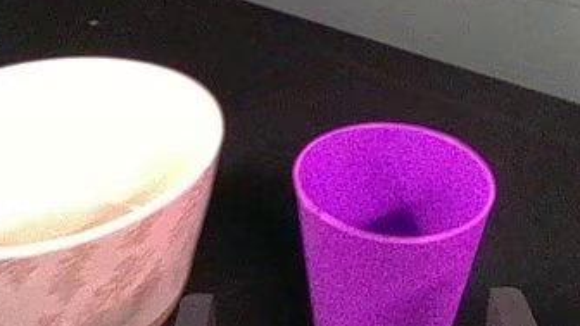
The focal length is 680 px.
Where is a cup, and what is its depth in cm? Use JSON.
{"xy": [396, 199], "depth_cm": 25.4}
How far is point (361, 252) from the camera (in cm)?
19.7
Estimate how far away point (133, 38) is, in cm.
51.4
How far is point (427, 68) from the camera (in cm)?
46.2
